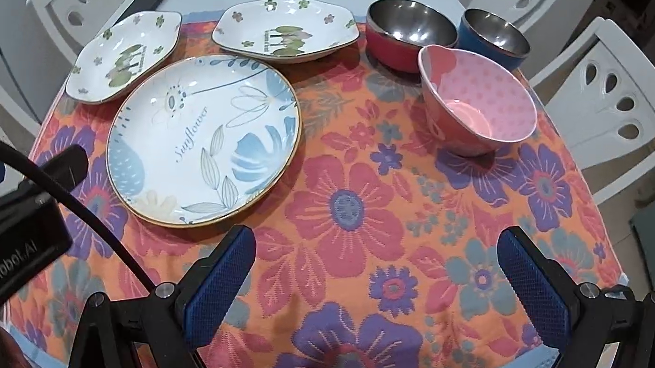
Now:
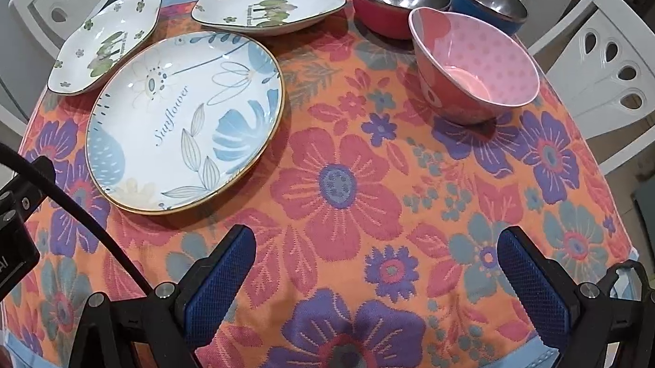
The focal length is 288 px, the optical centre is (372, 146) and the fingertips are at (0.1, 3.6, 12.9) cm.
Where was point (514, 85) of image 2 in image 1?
[513, 120]
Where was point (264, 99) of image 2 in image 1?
[281, 125]
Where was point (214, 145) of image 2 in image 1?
[232, 166]
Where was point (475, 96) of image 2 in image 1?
[475, 132]
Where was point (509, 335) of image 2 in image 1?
[499, 350]
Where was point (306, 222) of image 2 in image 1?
[317, 242]
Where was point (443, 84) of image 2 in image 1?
[446, 119]
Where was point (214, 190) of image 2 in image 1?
[233, 209]
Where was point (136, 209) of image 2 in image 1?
[157, 221]
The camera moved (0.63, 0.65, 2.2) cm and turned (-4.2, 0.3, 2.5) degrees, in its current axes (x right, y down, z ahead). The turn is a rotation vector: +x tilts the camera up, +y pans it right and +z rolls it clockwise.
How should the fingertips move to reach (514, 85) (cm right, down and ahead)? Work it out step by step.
In image 1: (513, 120)
Lens distortion: too large to triangulate
Depth ≈ 28.0 cm
Right of the camera ≈ 15.3 cm
Down from the camera ≈ -6.6 cm
Offset = (right, down, depth) - fingertips = (15.3, -6.6, 28.0) - (0.1, 3.6, 12.9) = (15.2, -10.2, 15.1) cm
Between the fingers? no
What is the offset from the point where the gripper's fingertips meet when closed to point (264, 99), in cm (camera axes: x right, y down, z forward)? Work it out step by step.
In image 1: (281, 125)
Lens distortion: too large to triangulate
Depth ≈ 23.8 cm
Right of the camera ≈ -9.5 cm
Down from the camera ≈ -4.1 cm
Offset = (right, down, depth) - fingertips = (-9.5, -4.1, 23.8) - (0.1, 3.6, 12.9) = (-9.6, -7.7, 10.9) cm
Between the fingers? no
